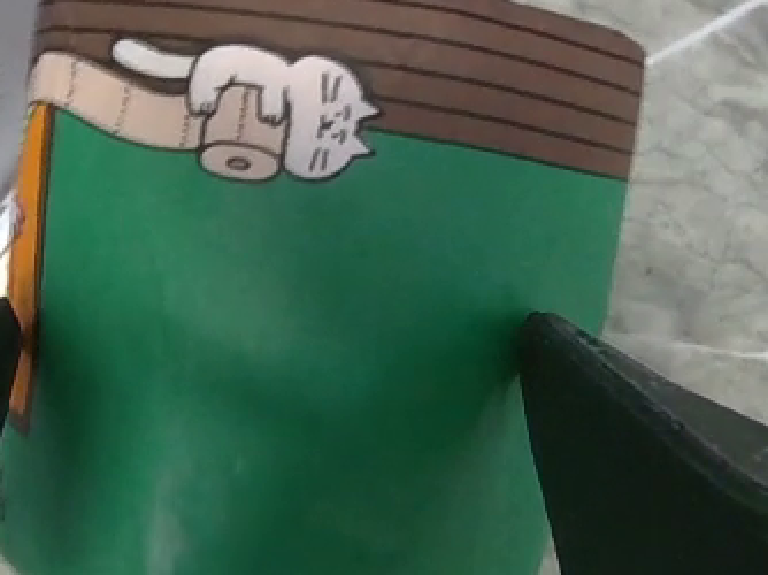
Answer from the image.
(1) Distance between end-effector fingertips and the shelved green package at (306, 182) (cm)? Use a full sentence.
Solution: The distance separating the shelved green package at (306, 182) from the fingertips is 3.3 cm.
